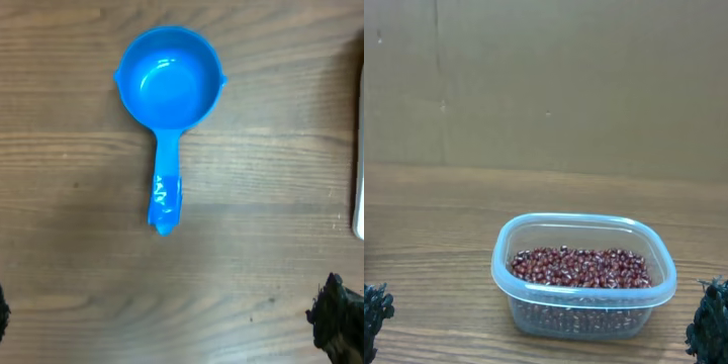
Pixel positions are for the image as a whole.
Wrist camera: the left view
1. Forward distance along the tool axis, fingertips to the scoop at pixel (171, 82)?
25.4 centimeters
